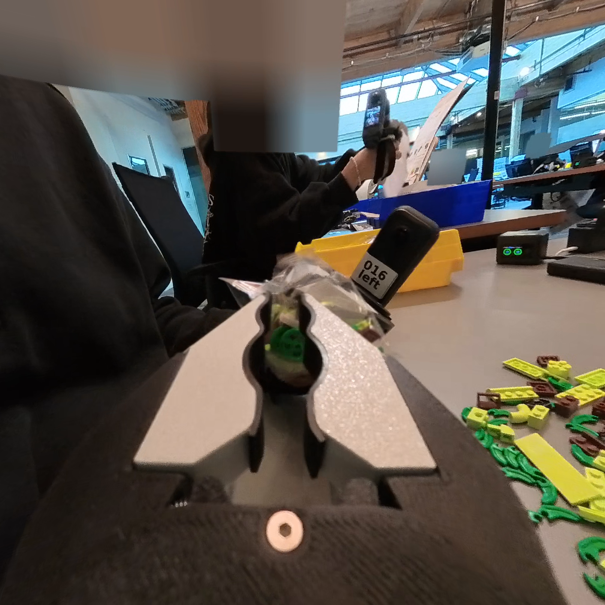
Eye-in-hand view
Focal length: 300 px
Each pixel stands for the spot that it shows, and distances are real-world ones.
How long would a straight line from the spot at pixel (205,249) to the spot at pixel (525,426) be?

0.925 metres

How long would a straight line from the spot at pixel (164,321) to the spot at pixel (578,331) be?

0.492 metres

How long would a straight line from the spot at pixel (336,516) to the spot at pixel (322,341) be?

0.056 metres

hey which is further back, the spot at pixel (205,249) or the spot at pixel (322,341)

The spot at pixel (205,249)

How far is the spot at pixel (578,331) from where the picture was taken?

0.356 metres

Report the depth value at the spot at pixel (130,410).

0.071 metres

What's the camera depth reading for the spot at pixel (164,321)?

0.384 metres

